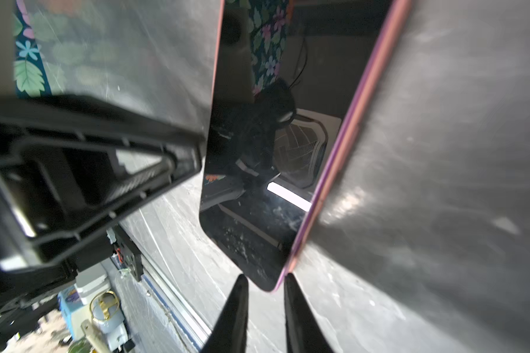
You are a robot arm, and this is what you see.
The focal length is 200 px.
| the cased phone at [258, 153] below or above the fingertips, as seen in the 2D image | above |
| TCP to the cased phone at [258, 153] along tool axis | 1.2in |
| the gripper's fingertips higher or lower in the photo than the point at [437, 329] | higher |
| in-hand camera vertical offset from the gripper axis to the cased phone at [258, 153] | up: 2.0in |
